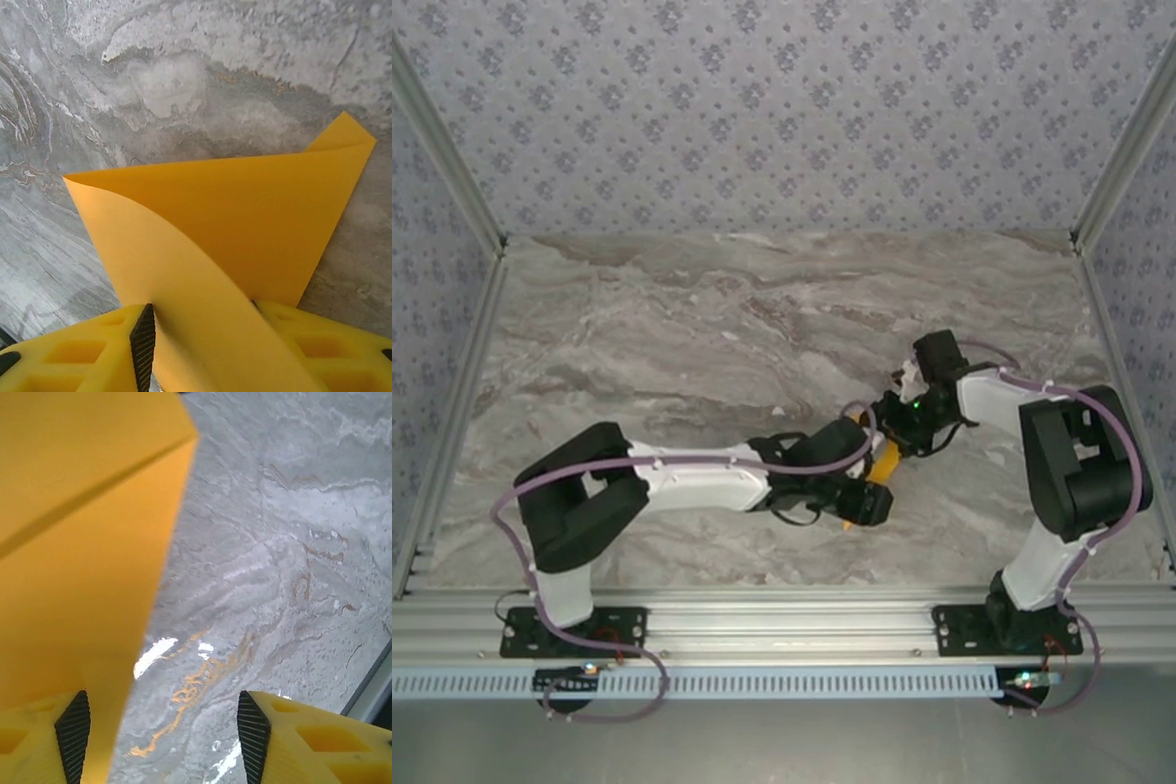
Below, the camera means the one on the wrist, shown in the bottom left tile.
The metal rail near (384, 670): nearer than 100 mm to the end effector's fingertips? No.
